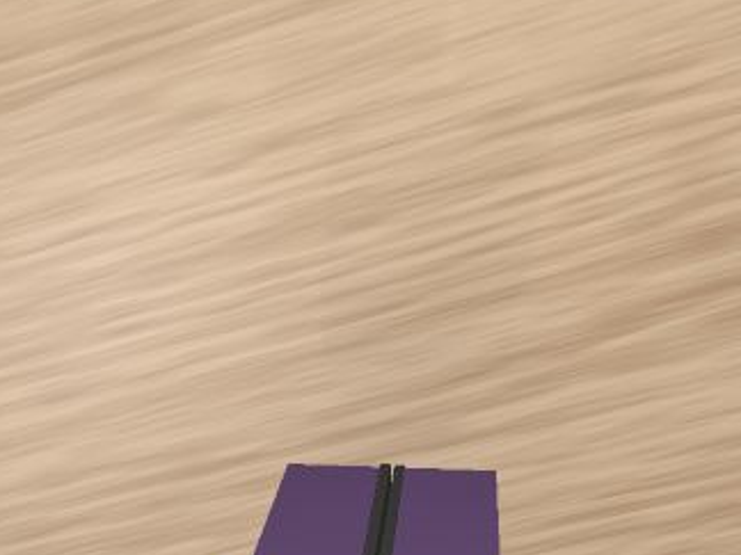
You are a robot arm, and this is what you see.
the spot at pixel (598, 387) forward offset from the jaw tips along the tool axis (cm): 1.7
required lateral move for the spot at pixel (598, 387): right
